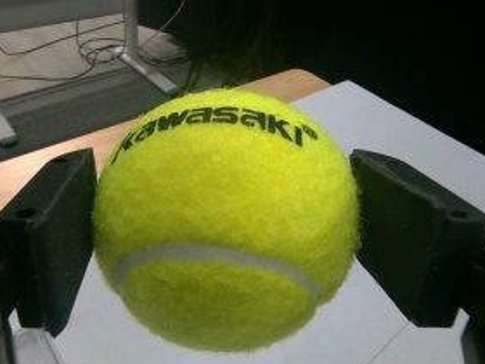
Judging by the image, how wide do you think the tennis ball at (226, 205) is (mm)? Best guess: 67 mm.
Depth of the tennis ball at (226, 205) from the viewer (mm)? It's roughly 80 mm from the lens.
